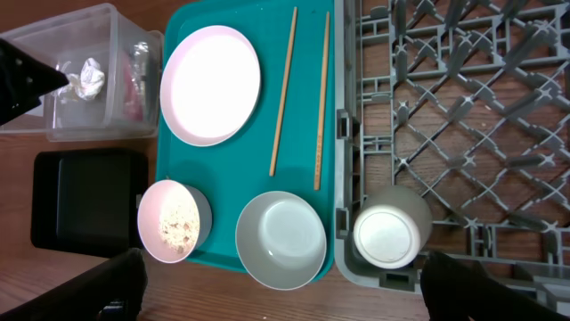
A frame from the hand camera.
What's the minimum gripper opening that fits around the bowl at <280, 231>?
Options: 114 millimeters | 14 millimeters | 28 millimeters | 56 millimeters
114 millimeters
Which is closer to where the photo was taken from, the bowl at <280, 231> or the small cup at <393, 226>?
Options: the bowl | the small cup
the small cup
